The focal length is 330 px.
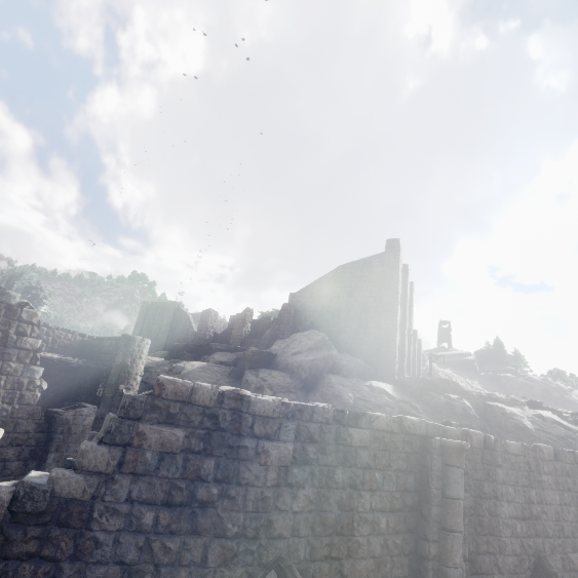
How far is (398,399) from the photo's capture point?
19495 mm

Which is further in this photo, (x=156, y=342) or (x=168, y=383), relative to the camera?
(x=156, y=342)

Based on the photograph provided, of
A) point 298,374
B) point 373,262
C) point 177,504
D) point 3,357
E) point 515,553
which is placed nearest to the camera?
point 177,504

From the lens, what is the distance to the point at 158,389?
580 cm

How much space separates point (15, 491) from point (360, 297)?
26.9 m

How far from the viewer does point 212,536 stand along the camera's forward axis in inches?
221

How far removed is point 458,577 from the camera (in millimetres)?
7178

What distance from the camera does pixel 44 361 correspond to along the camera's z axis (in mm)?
20667

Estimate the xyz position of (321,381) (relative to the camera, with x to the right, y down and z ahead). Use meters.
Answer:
(2.07, 5.90, 20.64)

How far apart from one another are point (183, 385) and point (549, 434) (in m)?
22.9

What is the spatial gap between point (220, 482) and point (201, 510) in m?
0.51

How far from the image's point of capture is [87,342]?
23.0 meters

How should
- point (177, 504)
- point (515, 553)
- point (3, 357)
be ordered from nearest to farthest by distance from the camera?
point (177, 504) < point (515, 553) < point (3, 357)

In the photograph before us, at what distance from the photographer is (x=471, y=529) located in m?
8.42

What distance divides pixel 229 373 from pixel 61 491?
1943 cm

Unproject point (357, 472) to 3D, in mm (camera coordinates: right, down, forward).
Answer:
(1519, 4088, 7237)

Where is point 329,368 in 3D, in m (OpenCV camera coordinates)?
(2.67, 5.35, 21.83)

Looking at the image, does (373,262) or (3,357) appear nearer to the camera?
(3,357)

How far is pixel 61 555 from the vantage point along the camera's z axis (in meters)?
4.72

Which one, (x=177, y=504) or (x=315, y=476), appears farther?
(x=315, y=476)

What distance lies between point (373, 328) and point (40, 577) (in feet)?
83.8

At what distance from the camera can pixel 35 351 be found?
12.4 m

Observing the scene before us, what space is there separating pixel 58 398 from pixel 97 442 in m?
20.3
